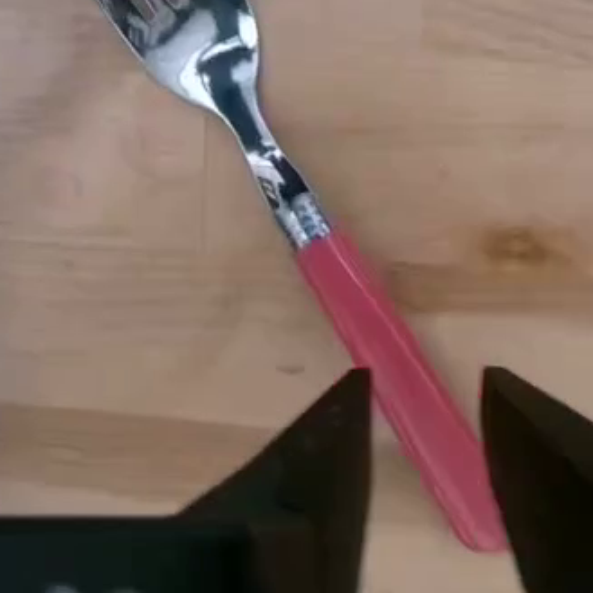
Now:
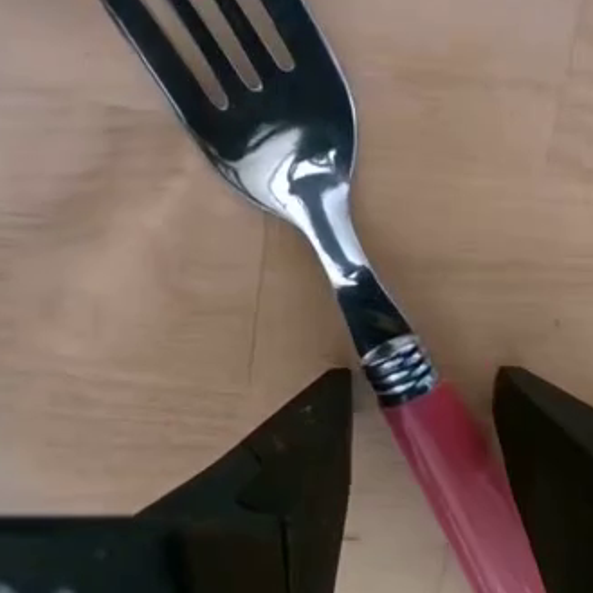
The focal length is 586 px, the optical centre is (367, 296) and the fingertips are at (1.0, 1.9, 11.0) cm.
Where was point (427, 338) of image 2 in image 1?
[323, 194]
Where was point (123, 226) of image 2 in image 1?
[94, 116]
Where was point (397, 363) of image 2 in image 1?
[301, 215]
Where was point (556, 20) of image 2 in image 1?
out of view
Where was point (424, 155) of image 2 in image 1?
[314, 42]
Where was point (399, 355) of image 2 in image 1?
[302, 209]
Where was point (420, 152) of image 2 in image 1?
[311, 40]
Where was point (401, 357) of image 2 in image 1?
[303, 210]
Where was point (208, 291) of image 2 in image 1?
[163, 166]
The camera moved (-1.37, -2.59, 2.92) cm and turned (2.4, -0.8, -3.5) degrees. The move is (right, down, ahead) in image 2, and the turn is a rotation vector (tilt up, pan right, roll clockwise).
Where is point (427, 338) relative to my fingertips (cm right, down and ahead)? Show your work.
In image 1: (323, 194)
Lens distortion: small
Corrected for the turn = (323, 194) rotated by (-2.4, 0.8, 3.5) degrees = (337, 217)
Shift in y = 217 - 338 = -121 px
Pixels from centre = 217 - 296 = -79 px
Depth = (focal length × move down - pixels from centre × move ahead) / shift = (586 × (-2.59) - (-79) × 2.92) / (-121) = (-1517.74 - (-230.68)) / (-121) = -1287.06 / (-121) = 10.6 cm
Right of the camera = (x - centre x) × depth / focal length = (427 - 367) × 10.6 / 586 = 1.1 cm
Down from the camera = (y - centre y) × depth / focal length = (338 - 296) × 10.6 / 586 = 0.8 cm
From the fingertips = (right, down, depth) - fingertips = (1.1, 0.8, 10.6) - (1.0, 1.9, 11.0) = (0.1, -1.1, -0.4) cm
If I closed now, would that point be between the fingertips? maybe
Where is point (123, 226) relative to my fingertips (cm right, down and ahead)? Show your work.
In image 1: (94, 116)
Lens distortion: small
Corrected for the turn = (94, 116) rotated by (-2.4, 0.8, 3.5) degrees = (118, 128)
Shift in y = 128 - 226 = -98 px
Pixels from centre = 128 - 296 = -168 px
Depth = (focal length × move down - pixels from centre × move ahead) / shift = (586 × (-2.59) - (-168) × 2.92) / (-98) = (-1517.74 - (-490.56)) / (-98) = -1027.18 / (-98) = 10.5 cm
Right of the camera = (x - centre x) × depth / focal length = (123 - 367) × 10.5 / 586 = -4.4 cm
Down from the camera = (y - centre y) × depth / focal length = (226 - 296) × 10.5 / 586 = -1.3 cm
From the fingertips = (right, down, depth) - fingertips = (-4.4, -1.3, 10.5) - (1.0, 1.9, 11.0) = (-5.4, -3.2, -0.5) cm
If I closed now, would that point be between the fingertips? no
